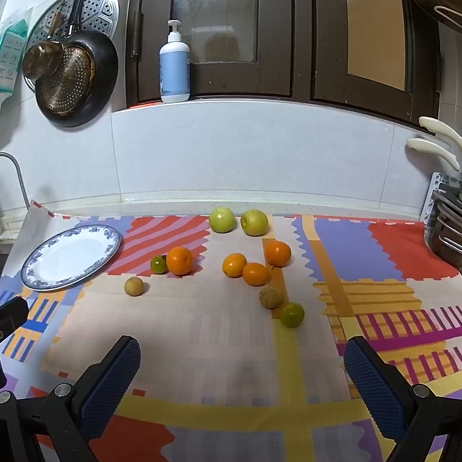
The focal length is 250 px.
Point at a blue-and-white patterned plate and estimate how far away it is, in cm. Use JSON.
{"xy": [70, 256], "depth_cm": 38.8}
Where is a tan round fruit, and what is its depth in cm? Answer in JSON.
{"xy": [270, 296], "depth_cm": 29.8}
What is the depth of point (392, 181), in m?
0.459
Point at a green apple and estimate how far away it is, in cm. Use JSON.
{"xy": [255, 224], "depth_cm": 43.4}
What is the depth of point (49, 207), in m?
0.492
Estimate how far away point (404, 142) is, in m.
0.404
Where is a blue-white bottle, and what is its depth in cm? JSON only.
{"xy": [173, 86], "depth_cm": 36.9}
